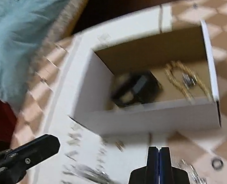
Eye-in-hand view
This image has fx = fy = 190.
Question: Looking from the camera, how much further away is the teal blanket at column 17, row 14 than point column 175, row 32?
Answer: About 36 cm

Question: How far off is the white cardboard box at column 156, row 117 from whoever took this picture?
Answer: About 21 cm

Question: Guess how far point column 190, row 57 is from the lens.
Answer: About 27 cm

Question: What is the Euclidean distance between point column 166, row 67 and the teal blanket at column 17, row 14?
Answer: About 59 cm

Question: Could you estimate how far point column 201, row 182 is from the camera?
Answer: About 19 cm

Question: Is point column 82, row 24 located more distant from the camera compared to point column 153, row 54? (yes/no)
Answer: Yes

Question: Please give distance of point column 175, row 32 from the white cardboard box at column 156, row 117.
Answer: About 12 cm

